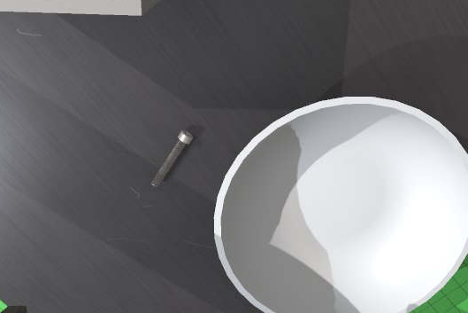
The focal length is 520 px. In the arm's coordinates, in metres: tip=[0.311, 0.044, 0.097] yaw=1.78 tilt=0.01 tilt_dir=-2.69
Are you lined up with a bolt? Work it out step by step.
Bolt: pixel (172, 156)
Spot straight below the gripper: (255, 101)
Gap right in the image ≈ -0.039 m
Gap up in the image ≈ -0.025 m
Image right, in the arm's axes = (cos(yaw), sin(yaw)) = (cos(1.78), sin(1.78)) = (-0.208, 0.978)
Image up, in the arm's axes = (-sin(yaw), cos(yaw)) = (-0.978, -0.208)
Move = gap right × image right + gap up × image up = -0.039 × (-0.208, 0.978) + (-0.025) × (-0.978, -0.208) = (0.033, -0.033) m
Goal = tip + move = (0.311, 0.044) + (0.033, -0.033) = (0.344, 0.011) m
Length of the move = √(0.033² + (-0.033)²) = 0.047 m
Lined up (within 0.02 m)? 0.047 ≥ 0.02, so no
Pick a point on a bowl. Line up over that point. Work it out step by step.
Bowl: pixel (347, 214)
Spot straight below the gripper: (255, 101)
Gap right in the image ≈ 0.046 m
Gap up in the image ≈ -0.058 m
Image right, in the arm's axes = (cos(yaw), sin(yaw)) = (cos(1.78), sin(1.78)) = (-0.208, 0.978)
Image up, in the arm's axes = (-sin(yaw), cos(yaw)) = (-0.978, -0.208)
Move = gap right × image right + gap up × image up = 0.046 × (-0.208, 0.978) + (-0.058) × (-0.978, -0.208) = (0.047, 0.057) m
Goal = tip + move = (0.311, 0.044) + (0.047, 0.057) = (0.358, 0.101) m
Length of the move = √(0.047² + 0.057²) = 0.074 m
Already lined up (within 0.02 m)? 0.074 ≥ 0.02, so no
